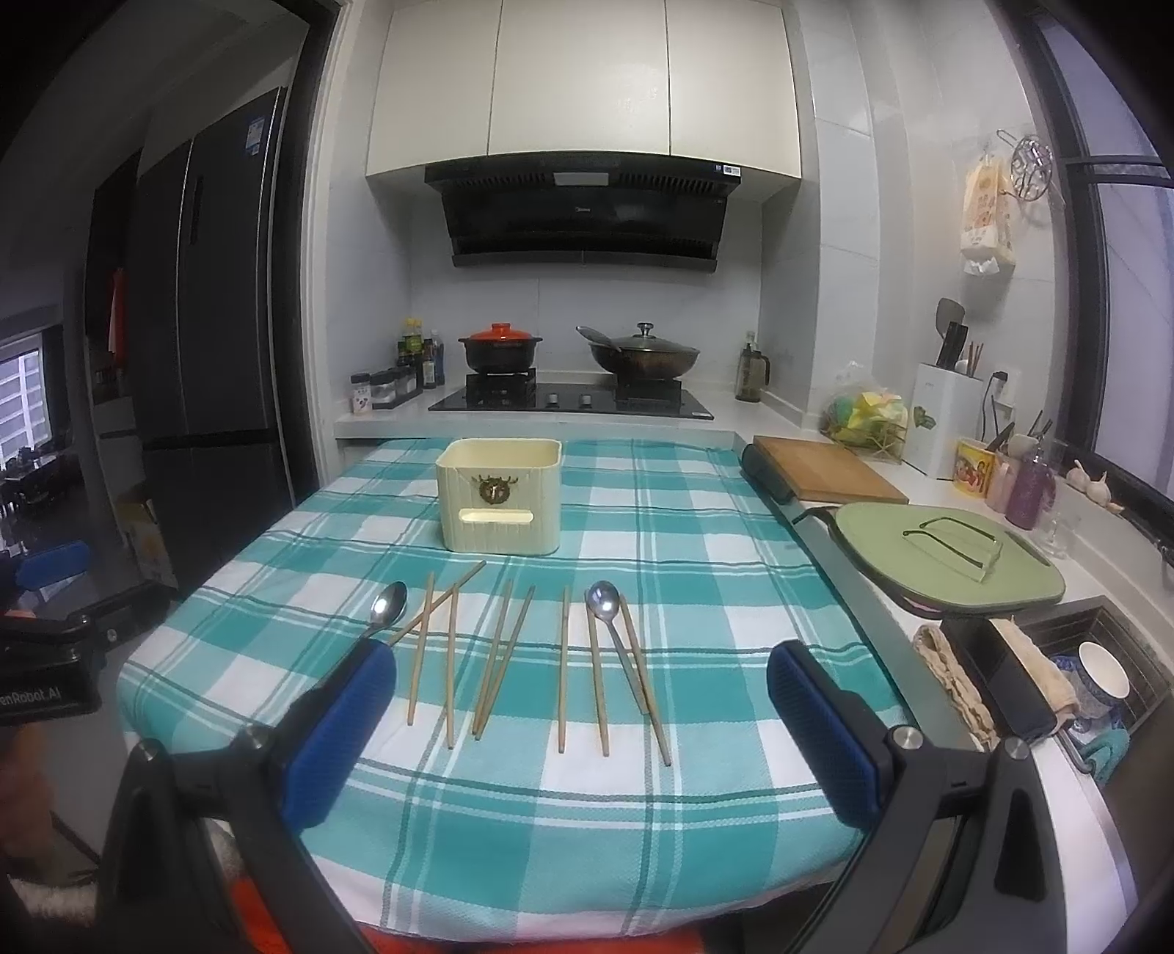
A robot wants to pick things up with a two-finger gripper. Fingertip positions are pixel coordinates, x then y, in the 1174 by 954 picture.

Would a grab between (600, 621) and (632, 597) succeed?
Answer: No

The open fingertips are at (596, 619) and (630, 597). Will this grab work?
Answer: No

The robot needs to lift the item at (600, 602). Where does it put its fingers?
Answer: [[573, 612], [624, 589]]

